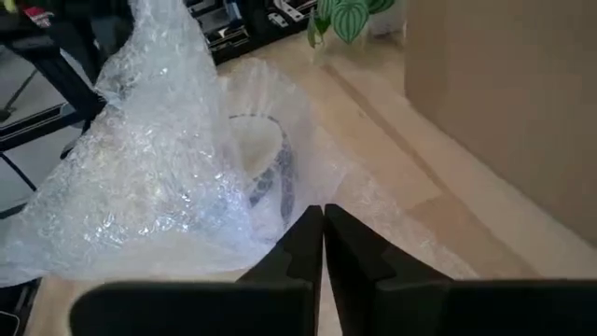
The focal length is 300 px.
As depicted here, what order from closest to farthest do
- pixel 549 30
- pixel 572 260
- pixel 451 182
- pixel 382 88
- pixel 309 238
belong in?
pixel 309 238, pixel 549 30, pixel 572 260, pixel 451 182, pixel 382 88

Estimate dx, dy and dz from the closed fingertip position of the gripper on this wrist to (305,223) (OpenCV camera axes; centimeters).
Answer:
(-0.8, -0.3, -2.3)

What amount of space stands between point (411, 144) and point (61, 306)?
1.258ft

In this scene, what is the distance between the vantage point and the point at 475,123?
25.6 centimetres

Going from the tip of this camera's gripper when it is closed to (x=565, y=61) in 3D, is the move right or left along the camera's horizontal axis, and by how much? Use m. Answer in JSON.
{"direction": "right", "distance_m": 0.136}

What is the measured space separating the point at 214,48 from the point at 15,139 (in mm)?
417

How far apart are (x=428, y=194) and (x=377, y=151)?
0.245ft

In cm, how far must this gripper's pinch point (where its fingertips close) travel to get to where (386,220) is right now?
17.2

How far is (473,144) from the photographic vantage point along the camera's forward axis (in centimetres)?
27.0

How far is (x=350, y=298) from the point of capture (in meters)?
0.074

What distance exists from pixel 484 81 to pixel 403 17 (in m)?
0.309

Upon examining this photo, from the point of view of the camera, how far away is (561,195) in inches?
7.91

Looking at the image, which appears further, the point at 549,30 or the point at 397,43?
the point at 397,43

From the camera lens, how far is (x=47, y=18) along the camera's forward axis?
1.007 ft

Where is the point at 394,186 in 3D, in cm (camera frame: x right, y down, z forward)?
(9.2, 1.7, 28.8)

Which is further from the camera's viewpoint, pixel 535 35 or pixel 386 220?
pixel 386 220

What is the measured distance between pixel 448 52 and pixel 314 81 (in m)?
0.231

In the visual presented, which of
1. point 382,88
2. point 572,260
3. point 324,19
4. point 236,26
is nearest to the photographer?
point 572,260

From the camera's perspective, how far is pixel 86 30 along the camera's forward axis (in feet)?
1.047

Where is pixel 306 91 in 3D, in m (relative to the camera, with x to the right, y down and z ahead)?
(0.013, -0.113, 0.444)

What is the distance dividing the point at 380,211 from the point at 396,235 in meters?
0.028

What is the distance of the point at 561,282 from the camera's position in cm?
3.5

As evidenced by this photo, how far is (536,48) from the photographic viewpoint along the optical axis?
0.577 feet

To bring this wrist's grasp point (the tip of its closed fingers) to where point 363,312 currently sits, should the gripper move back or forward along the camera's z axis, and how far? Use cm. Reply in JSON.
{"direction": "back", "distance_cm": 4.4}

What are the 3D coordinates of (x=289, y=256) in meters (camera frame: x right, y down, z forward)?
(-0.002, 0.019, 0.067)

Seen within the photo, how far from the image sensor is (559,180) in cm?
19.8

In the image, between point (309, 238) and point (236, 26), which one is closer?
point (309, 238)
